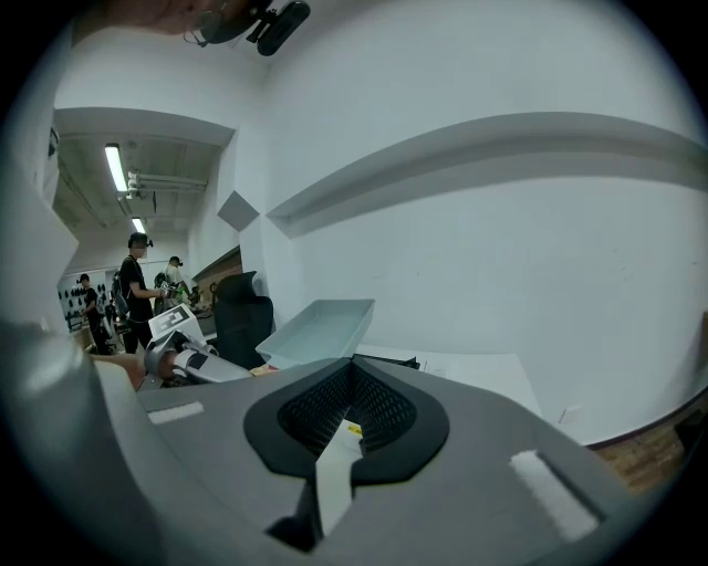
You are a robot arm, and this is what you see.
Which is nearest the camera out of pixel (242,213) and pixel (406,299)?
pixel (406,299)
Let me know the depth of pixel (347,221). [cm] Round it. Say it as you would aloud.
seventy-six centimetres
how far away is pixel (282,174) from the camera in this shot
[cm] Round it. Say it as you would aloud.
seventy-four centimetres
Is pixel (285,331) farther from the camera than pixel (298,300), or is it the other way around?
pixel (298,300)
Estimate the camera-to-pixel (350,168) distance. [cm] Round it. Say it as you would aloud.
fifty-seven centimetres
